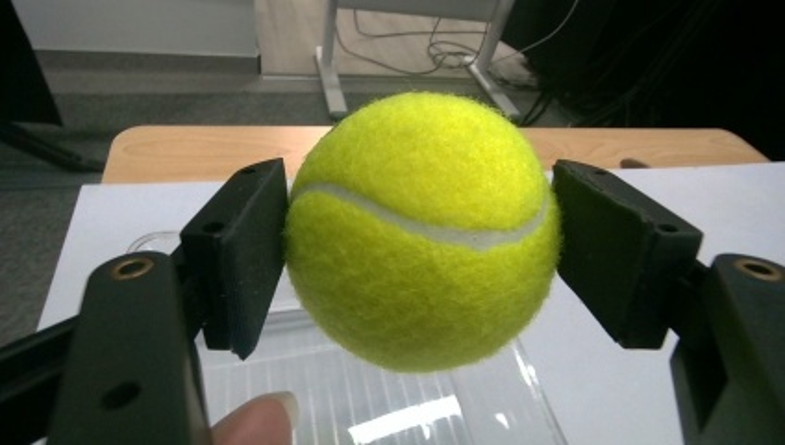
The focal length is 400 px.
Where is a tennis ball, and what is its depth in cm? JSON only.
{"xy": [423, 236], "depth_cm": 6.5}
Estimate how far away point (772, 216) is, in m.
0.43
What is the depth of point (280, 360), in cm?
22.2
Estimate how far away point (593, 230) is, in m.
0.09
